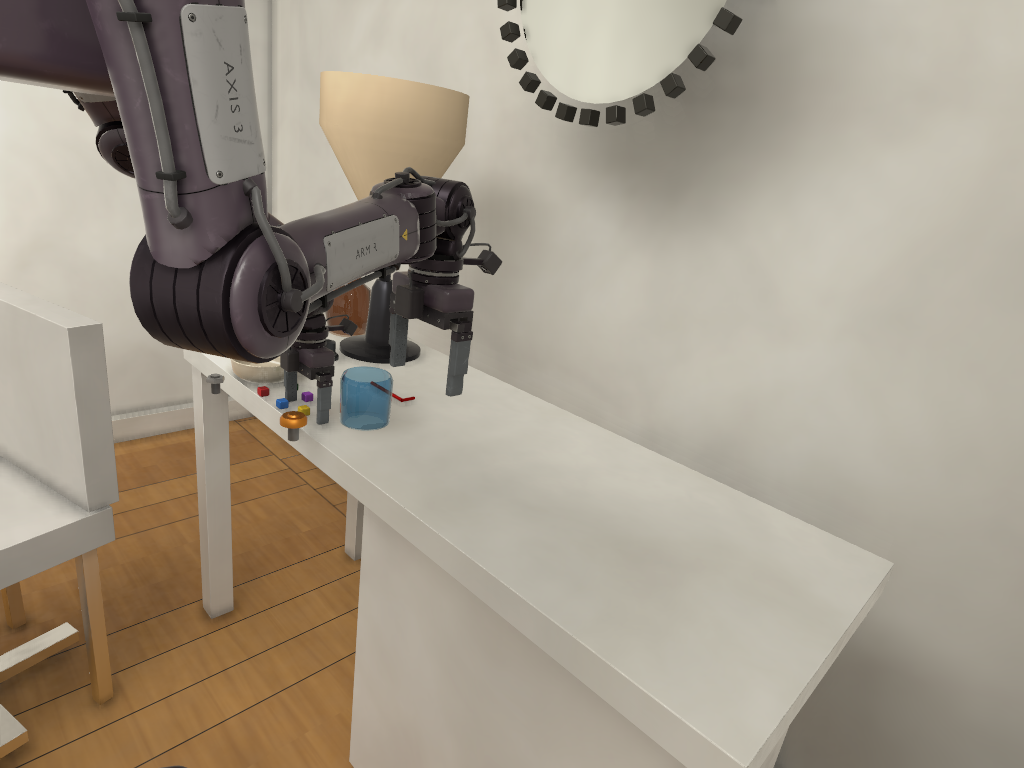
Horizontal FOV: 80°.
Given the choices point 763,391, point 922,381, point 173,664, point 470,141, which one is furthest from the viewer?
point 470,141

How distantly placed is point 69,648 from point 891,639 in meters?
1.849

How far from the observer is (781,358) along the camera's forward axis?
123.1 centimetres

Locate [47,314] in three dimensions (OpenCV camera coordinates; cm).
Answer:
(-86.2, -12.9, 114.0)

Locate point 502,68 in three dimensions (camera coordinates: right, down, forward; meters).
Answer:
(-0.025, -0.833, 1.621)

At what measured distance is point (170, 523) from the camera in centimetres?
202.2

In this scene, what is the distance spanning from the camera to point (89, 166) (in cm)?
214.3

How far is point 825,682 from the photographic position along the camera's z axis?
4.169ft

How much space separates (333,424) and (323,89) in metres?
0.702

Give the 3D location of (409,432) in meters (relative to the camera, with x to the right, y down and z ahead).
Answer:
(-0.188, 0.089, 1.126)

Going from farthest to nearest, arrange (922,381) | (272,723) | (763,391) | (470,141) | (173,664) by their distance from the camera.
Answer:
(470,141), (173,664), (272,723), (763,391), (922,381)

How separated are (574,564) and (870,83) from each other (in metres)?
0.955

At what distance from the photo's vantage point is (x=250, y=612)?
1.699 m

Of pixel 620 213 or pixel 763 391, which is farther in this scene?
pixel 620 213

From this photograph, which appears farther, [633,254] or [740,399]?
[633,254]

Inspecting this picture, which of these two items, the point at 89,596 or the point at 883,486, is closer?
the point at 883,486

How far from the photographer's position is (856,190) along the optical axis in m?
1.093

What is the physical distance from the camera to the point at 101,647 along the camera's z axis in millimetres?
1338

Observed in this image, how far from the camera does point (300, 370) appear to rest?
1.092 meters

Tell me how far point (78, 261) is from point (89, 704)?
1.556 m

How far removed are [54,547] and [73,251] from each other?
4.814ft

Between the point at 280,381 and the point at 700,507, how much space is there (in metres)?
0.853

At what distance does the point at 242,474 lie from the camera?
236.3 cm
